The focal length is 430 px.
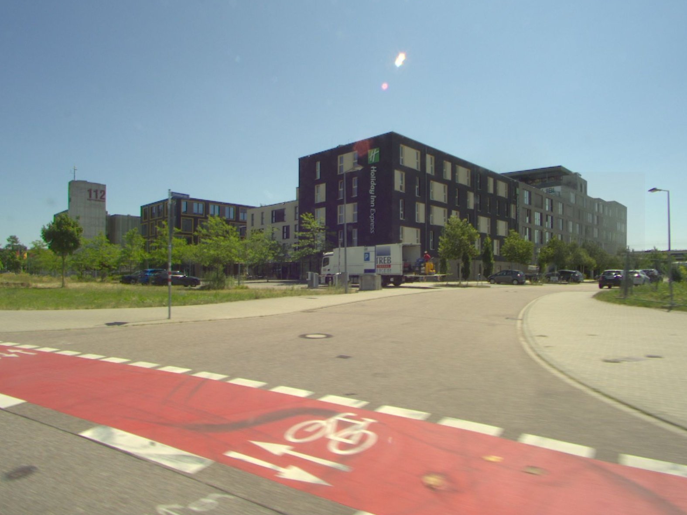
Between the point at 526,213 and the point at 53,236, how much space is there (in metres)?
71.1

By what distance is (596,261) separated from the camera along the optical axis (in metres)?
76.5

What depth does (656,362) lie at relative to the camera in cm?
731

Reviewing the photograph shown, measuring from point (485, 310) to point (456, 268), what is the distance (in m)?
41.7

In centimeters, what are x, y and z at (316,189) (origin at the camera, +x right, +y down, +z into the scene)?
(-357, -862, 5664)

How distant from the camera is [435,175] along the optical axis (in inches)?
2160

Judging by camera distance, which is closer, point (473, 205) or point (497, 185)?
point (473, 205)

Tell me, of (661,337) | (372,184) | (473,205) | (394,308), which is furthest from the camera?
(473,205)

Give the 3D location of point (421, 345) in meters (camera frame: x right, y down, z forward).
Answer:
(1.59, 1.73, 8.87)

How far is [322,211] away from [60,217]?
30.0 metres

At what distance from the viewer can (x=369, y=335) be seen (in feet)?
32.5

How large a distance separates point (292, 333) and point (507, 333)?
18.2 ft

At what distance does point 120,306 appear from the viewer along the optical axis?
15730mm

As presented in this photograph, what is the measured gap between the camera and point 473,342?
9.54 m

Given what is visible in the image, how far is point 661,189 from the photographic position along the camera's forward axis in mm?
34435

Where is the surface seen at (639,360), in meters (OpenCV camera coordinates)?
(4.93, 1.66, 7.48)

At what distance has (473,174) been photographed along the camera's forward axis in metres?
62.4

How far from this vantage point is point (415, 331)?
1100cm

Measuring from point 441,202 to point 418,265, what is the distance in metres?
25.0

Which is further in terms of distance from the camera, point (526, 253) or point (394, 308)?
point (526, 253)

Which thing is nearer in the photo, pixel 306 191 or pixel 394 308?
pixel 394 308

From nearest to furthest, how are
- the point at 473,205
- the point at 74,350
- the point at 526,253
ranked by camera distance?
1. the point at 74,350
2. the point at 526,253
3. the point at 473,205

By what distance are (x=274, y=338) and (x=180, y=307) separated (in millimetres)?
8584
